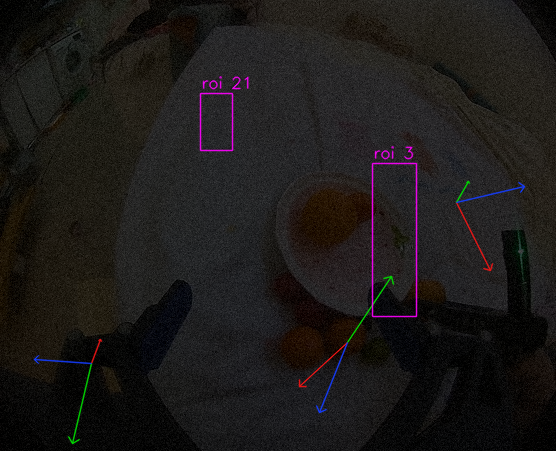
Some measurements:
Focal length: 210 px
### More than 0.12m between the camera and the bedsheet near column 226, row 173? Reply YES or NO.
YES

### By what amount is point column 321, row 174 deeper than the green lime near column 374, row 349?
0.106m

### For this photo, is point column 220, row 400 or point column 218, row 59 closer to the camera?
point column 220, row 400

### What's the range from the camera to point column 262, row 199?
0.254m

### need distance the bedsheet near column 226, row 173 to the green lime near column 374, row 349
0.266m

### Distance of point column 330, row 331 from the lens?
0.184m

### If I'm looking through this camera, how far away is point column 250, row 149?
0.289m

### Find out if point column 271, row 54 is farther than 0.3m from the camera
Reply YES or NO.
YES

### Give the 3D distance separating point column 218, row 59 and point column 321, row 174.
0.326m

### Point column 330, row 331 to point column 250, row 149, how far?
0.251m

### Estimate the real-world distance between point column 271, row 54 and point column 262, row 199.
0.512m

